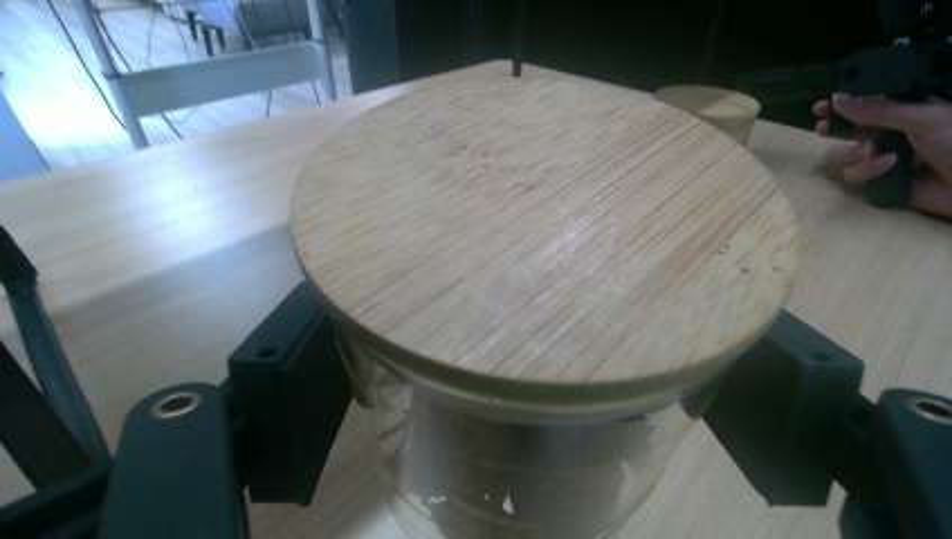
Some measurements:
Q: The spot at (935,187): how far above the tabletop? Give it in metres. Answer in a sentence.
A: Its height is 0.023 m.
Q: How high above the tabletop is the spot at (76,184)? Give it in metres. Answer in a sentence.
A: It's 0.000 m up.
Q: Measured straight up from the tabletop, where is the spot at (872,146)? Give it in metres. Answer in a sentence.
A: It's 0.045 m up.
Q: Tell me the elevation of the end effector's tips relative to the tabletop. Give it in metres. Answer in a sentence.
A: The drop is 0.111 m.
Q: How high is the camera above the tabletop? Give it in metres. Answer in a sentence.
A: The camera is at 0.184 m.
